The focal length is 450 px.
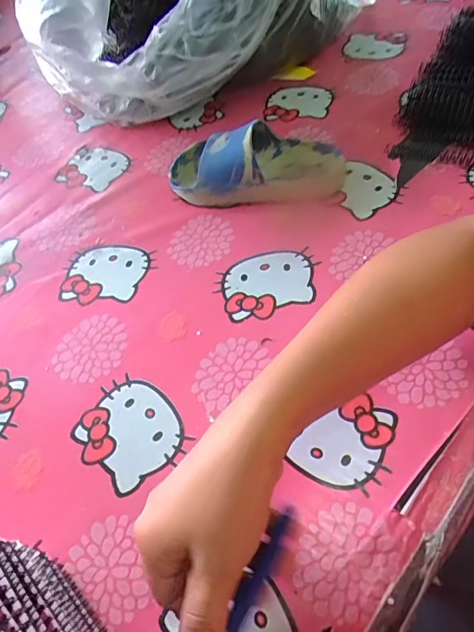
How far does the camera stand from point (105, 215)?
19.04 inches

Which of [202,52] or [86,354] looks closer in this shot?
[86,354]

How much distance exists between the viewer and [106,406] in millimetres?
363

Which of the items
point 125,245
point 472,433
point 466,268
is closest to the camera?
point 466,268

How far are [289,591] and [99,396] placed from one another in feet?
0.65

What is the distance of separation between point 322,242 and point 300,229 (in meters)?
0.03

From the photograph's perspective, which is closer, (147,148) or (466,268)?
(466,268)

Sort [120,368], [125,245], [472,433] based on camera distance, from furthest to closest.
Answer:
[125,245] → [120,368] → [472,433]

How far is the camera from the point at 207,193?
458 millimetres

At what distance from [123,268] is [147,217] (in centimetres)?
6.8

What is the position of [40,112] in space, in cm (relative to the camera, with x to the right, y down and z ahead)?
(-27.4, -28.3, 63.0)

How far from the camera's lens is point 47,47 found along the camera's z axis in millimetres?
474

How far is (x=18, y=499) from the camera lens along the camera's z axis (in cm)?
33.1

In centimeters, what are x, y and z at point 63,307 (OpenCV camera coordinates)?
(-16.3, -0.8, 42.5)

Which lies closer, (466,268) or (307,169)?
(466,268)

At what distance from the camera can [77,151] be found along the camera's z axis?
0.57 m

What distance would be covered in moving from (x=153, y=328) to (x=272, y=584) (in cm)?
21.9

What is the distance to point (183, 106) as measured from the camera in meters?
0.54

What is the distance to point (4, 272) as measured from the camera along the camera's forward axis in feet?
1.51

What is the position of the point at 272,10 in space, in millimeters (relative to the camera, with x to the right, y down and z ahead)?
(41, -350, 519)

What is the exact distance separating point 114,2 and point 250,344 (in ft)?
1.51

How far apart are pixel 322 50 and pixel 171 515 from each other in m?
0.55

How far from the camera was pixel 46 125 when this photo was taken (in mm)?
608
